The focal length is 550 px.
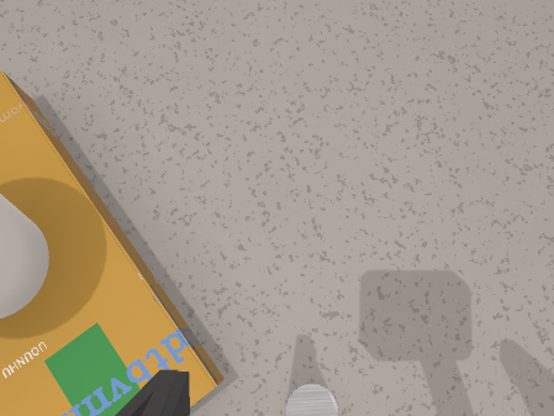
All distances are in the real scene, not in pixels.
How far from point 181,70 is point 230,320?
0.135 m

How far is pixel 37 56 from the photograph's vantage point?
0.981ft

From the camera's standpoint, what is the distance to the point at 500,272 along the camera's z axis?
0.907 ft

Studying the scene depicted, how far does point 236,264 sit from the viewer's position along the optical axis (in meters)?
0.276

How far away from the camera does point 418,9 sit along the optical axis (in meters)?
0.308

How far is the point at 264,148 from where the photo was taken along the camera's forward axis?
0.289 metres

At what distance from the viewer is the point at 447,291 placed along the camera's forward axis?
27.4 centimetres

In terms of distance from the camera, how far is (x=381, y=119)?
0.293 m

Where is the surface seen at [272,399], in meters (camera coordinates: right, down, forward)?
(-0.002, 0.089, 0.263)

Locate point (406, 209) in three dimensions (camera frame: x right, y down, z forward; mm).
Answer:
(67, 1, 283)

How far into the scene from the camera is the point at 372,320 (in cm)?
27.1

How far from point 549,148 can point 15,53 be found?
0.963 feet
